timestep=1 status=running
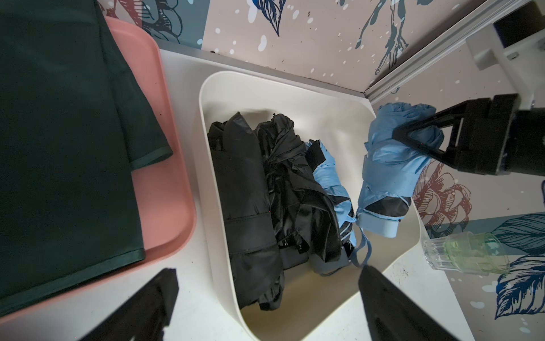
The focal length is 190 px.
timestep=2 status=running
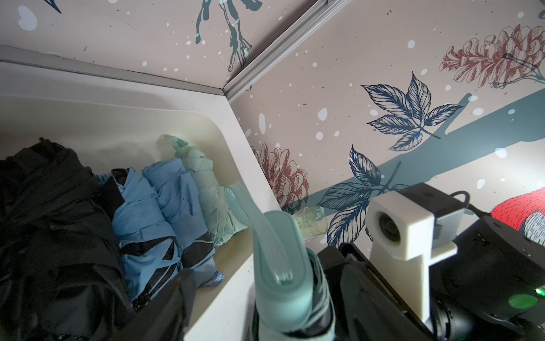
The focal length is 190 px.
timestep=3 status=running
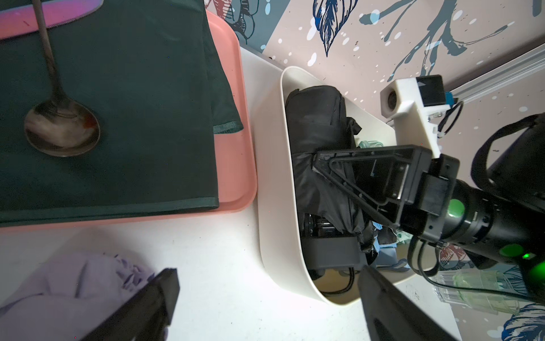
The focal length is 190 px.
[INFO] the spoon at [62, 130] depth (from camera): 14cm.
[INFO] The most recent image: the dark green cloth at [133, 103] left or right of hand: Left.
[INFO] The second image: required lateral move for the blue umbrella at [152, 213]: Left.
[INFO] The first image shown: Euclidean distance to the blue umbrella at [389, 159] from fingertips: 22cm.
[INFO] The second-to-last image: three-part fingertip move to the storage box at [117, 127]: 21cm left, 1cm up and 20cm forward.
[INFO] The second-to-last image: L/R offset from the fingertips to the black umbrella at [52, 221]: 18cm left.
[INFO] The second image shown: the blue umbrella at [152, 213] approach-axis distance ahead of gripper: 12cm.
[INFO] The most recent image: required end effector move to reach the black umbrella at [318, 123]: 5cm right, 4cm up and 12cm forward.
